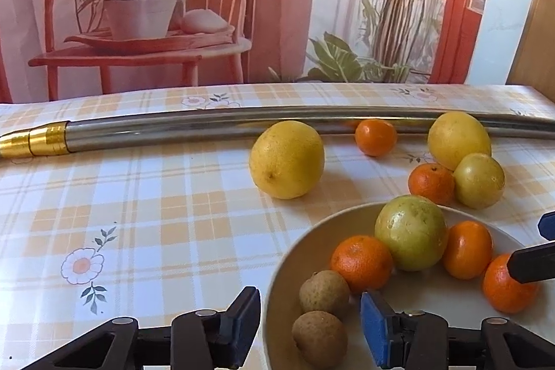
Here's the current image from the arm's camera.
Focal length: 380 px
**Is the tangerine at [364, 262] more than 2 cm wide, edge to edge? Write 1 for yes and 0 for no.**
1

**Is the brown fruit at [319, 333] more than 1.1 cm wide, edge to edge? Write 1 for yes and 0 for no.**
1

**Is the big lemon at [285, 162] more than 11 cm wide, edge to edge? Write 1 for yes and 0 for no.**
0

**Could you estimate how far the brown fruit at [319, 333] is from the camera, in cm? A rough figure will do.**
It's roughly 17 cm from the lens.

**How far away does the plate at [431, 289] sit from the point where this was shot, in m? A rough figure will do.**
Its depth is about 0.23 m.

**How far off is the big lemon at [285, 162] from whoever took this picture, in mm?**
Estimated at 256 mm.

